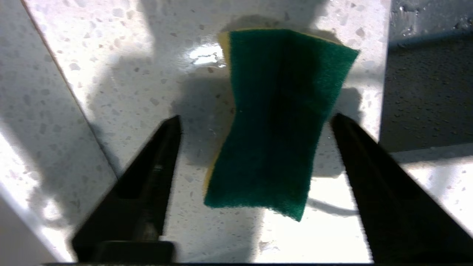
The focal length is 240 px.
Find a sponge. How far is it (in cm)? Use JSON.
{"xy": [289, 65], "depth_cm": 10.3}
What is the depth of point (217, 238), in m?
0.18
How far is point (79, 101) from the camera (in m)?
0.13
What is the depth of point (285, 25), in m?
0.11
